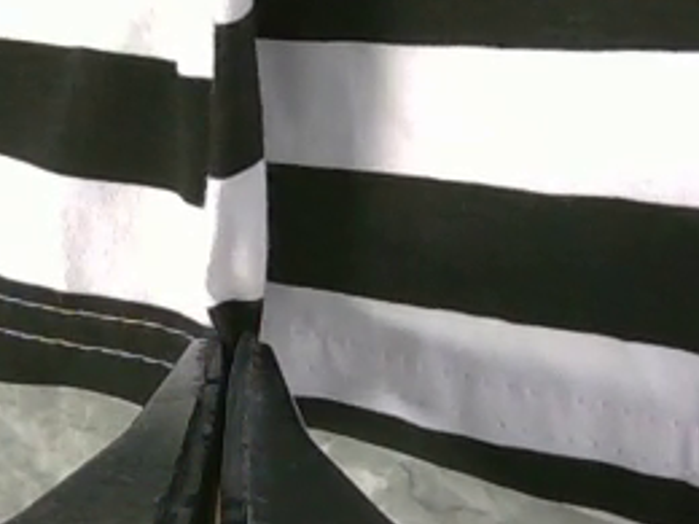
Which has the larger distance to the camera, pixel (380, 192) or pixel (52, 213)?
pixel (52, 213)
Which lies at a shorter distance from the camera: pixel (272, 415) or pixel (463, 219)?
pixel (272, 415)
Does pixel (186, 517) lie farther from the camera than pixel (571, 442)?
nope
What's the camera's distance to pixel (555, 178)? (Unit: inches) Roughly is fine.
~6 inches
